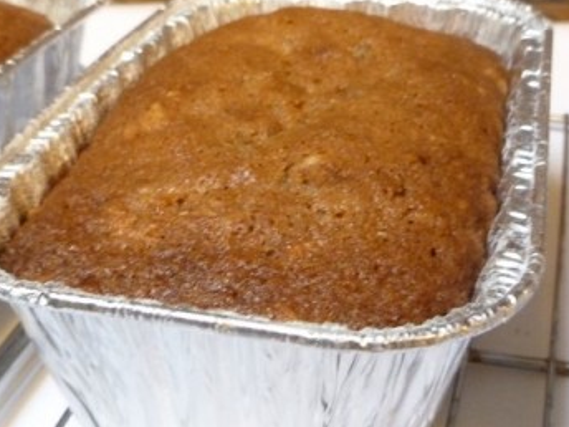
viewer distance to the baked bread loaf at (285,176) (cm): 30.0
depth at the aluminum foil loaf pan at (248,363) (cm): 26.2
